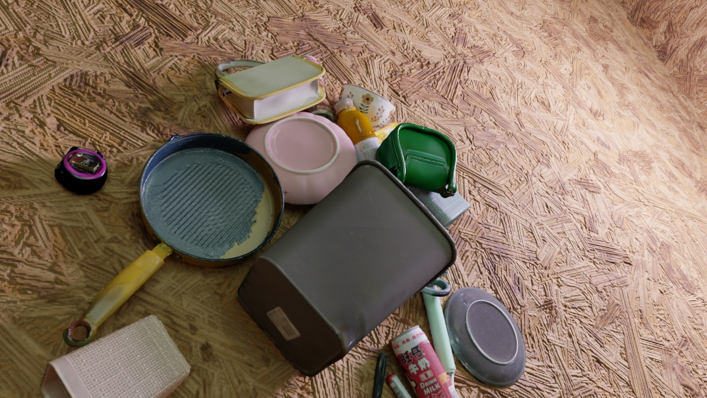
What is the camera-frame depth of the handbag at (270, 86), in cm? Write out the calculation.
Opposite edges: (215, 82), (325, 72)
True span across the view ≈ 19.2 cm
Apparent span = √((325 − 215)² + (82 − 72)²) = 110 px
Focal length ≈ 510 px
Distance = focal length × true span / apparent span = 510 × 19.2 / 110 = 89.0 cm
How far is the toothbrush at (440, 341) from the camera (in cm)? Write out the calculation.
Opposite edges: (433, 284), (454, 386)
True span across the view ≈ 16.3 cm
Apparent span = √((454 − 433)² + (386 − 284)²) = 104 px
Distance = focal length × true span / apparent span = 510 × 16.3 / 104 = 79.9 cm
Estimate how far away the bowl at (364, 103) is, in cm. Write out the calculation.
Opposite edges: (343, 84), (388, 120)
True span across the view ≈ 11.3 cm
Apparent span = √((388 − 343)² + (120 − 84)²) = 58 px
Distance = focal length × true span / apparent span = 510 × 11.3 / 58 = 99.4 cm
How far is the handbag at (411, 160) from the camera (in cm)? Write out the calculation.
Opposite edges: (375, 158), (456, 158)
True span across the view ≈ 13.6 cm
Apparent span = 456 − 375 = 81 px
Distance = focal length × true span / apparent span = 510 × 13.6 / 81 = 85.6 cm
